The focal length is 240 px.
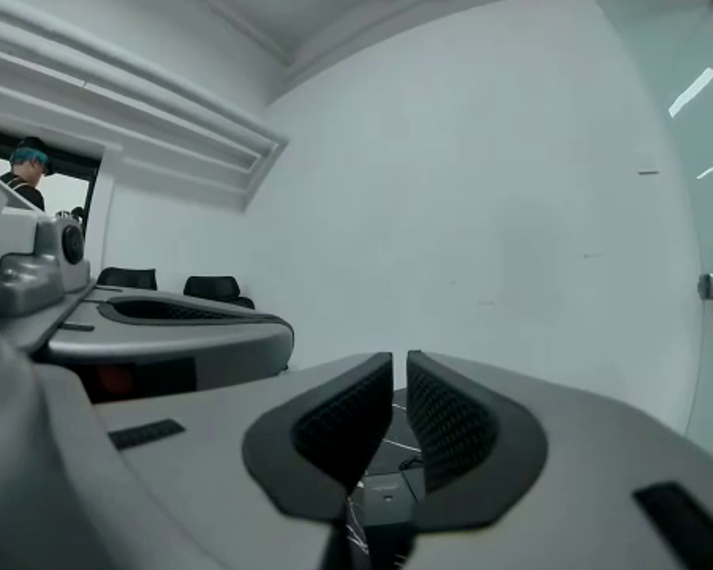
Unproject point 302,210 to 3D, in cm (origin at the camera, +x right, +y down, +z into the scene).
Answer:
(-31.4, -41.3, 131.5)

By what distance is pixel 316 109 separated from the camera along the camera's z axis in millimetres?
1248

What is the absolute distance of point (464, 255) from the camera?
2.671ft

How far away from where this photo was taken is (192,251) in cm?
149.1

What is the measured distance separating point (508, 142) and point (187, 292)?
72.38 inches

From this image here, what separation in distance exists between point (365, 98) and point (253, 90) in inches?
47.31

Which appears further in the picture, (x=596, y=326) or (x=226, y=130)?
(x=226, y=130)

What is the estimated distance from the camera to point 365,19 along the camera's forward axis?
1.135 meters

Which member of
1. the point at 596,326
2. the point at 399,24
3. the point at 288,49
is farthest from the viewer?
the point at 288,49

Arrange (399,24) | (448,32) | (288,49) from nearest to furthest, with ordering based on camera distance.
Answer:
1. (448,32)
2. (399,24)
3. (288,49)

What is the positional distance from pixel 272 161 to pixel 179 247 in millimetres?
846

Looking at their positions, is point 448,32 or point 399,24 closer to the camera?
point 448,32

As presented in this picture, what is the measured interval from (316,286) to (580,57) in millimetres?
1627

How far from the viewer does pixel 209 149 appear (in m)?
1.439

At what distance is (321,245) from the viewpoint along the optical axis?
4.047 ft

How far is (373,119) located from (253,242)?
44.94 inches

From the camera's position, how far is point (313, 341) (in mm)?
1304

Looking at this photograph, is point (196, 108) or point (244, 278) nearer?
point (196, 108)

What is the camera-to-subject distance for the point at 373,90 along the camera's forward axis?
0.996 metres

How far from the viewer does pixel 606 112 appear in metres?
0.418

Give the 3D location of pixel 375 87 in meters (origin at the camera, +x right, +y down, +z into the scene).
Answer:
(0.065, -1.028, 0.988)

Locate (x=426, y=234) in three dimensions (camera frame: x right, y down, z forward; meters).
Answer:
(0.273, -0.196, 0.895)

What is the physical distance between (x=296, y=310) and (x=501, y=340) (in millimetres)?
1048
